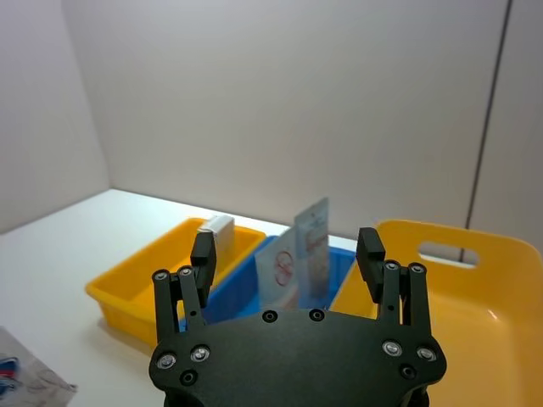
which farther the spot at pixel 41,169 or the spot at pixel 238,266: the spot at pixel 41,169
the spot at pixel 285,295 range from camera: 36 cm
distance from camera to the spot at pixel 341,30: 53 cm
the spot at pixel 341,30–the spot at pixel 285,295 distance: 42 cm
